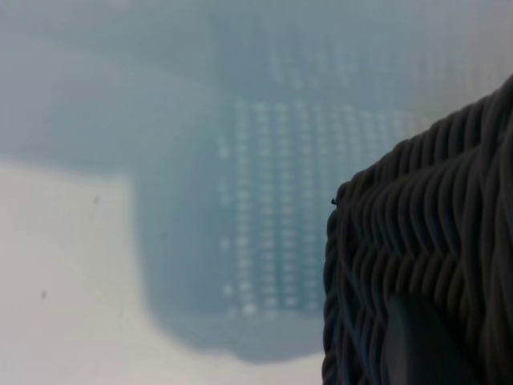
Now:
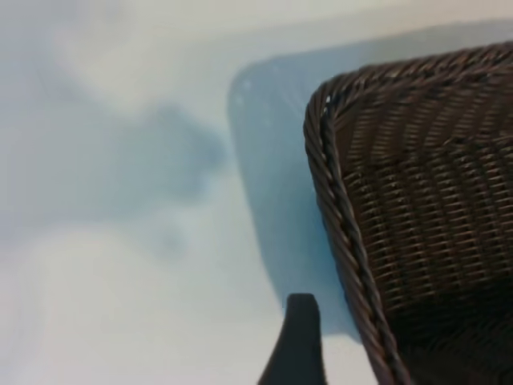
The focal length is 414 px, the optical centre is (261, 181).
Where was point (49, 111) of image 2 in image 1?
out of view
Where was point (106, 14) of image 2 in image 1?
out of view
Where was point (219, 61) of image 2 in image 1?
out of view
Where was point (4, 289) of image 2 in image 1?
out of view
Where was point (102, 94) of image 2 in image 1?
out of view
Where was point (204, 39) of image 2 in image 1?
out of view
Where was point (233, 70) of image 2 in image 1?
out of view
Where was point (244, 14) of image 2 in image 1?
out of view
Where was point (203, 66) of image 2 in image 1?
out of view
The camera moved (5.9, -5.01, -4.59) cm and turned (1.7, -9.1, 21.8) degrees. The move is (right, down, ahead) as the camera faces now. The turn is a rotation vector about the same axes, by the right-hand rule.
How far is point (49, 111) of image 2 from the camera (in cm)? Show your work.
Same point in image 1: out of view, so can't triangulate
Estimated depth: about 26.3 cm
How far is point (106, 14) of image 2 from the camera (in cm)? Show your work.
Same point in image 1: out of view, so can't triangulate
Estimated depth: about 27.9 cm
